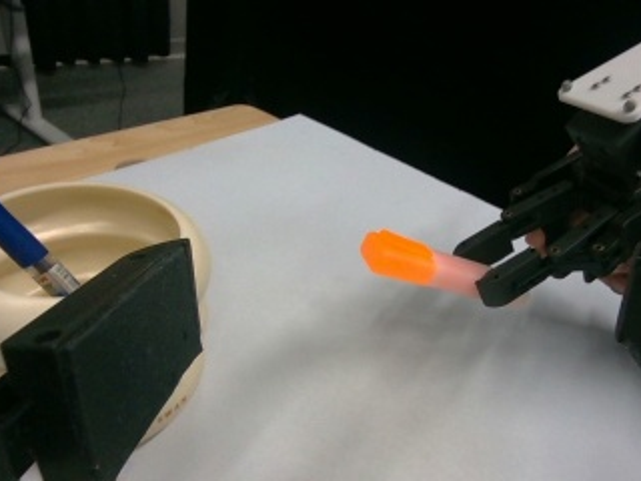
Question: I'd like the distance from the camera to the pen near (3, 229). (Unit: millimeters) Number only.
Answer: 173

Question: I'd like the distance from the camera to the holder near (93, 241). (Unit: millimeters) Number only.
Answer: 227

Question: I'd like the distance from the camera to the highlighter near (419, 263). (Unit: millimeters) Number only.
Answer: 233

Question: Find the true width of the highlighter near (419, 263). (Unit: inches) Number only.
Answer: 0.9

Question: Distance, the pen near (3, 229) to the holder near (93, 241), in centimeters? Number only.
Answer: 5.5

